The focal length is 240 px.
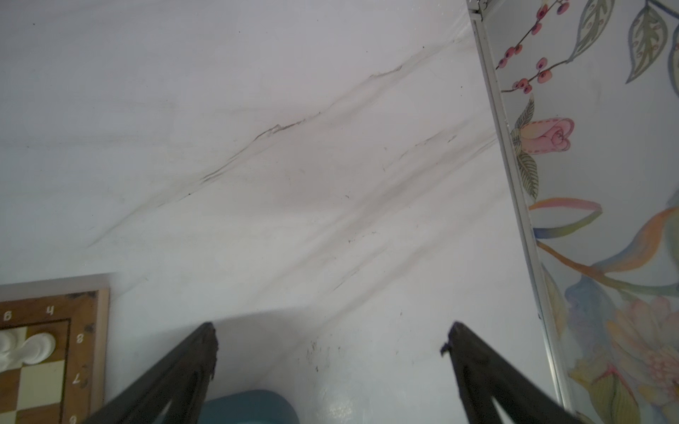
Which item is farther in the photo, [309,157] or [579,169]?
[579,169]

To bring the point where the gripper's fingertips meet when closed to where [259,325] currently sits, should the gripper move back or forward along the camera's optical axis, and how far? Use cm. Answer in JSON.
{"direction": "forward", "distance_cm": 12.4}

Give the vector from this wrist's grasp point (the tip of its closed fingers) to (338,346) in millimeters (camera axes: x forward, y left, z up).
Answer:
(134, -7, -81)

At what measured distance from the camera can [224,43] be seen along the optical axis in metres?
0.264

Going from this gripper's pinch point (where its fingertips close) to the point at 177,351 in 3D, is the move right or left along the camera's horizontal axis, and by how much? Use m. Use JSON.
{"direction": "left", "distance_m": 0.048}

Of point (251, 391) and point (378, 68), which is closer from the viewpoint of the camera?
point (251, 391)

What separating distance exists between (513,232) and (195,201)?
36.2 centimetres

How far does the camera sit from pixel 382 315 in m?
0.242

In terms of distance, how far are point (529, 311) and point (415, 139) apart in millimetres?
230

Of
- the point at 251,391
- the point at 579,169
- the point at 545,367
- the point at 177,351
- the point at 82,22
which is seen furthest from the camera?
the point at 579,169

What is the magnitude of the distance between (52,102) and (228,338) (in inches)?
10.26

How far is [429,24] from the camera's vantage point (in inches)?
12.99

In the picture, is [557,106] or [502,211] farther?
[557,106]

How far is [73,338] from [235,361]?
119 mm

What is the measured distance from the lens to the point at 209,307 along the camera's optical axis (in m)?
0.213

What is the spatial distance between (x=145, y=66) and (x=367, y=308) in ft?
1.061

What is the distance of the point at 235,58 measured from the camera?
0.264 metres

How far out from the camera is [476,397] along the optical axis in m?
0.080

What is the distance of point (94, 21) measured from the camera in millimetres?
241

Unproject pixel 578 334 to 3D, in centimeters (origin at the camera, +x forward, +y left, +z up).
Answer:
(30.9, -32.0, -16.3)

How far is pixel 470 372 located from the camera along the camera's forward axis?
0.082m

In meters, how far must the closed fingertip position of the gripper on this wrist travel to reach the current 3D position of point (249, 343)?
0.157

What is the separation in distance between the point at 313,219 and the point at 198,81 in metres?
0.182

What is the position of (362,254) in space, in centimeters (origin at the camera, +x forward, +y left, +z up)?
(25.0, -3.2, -5.3)

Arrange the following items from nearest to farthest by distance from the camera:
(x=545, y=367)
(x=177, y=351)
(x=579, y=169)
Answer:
(x=177, y=351)
(x=545, y=367)
(x=579, y=169)

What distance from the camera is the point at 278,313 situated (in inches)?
8.79

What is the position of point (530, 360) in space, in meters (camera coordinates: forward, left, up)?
(0.265, -0.221, -0.167)
